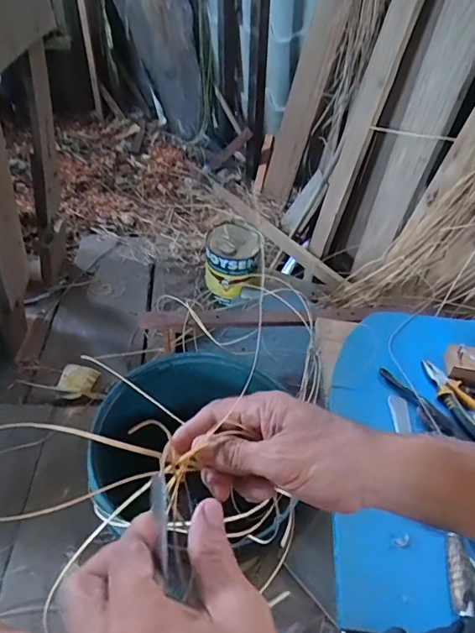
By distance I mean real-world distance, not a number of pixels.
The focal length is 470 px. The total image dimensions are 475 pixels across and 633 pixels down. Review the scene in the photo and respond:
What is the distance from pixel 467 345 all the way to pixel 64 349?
94.4 cm

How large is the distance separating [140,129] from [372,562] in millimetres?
2607

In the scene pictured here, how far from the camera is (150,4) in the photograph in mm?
2386

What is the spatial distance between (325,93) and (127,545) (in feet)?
6.05

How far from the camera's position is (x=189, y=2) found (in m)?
2.35

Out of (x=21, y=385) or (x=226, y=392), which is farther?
(x=21, y=385)

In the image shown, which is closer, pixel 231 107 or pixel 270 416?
pixel 270 416

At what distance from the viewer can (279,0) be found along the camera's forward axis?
1.97m

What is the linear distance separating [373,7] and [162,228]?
107.1cm

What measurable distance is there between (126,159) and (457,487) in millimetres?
2466

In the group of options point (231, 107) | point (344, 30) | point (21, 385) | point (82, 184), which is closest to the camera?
point (21, 385)

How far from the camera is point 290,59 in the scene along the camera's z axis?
2211 millimetres

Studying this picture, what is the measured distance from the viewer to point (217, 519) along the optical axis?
0.862ft

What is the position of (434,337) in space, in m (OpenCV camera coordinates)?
(0.335, 0.035, 0.798)

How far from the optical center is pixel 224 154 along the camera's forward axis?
2510 millimetres

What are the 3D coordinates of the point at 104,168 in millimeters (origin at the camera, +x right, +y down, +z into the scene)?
(-674, -751, 2377)

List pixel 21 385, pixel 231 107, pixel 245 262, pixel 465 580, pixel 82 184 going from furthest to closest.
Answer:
1. pixel 231 107
2. pixel 82 184
3. pixel 245 262
4. pixel 21 385
5. pixel 465 580

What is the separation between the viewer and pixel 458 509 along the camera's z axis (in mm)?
313

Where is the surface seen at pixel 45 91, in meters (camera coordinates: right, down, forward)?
(-0.448, -0.526, 1.095)

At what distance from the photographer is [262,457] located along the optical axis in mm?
306

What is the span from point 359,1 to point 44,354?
1.49 metres

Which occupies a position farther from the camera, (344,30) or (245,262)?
(344,30)

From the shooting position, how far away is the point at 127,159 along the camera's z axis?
8.085ft
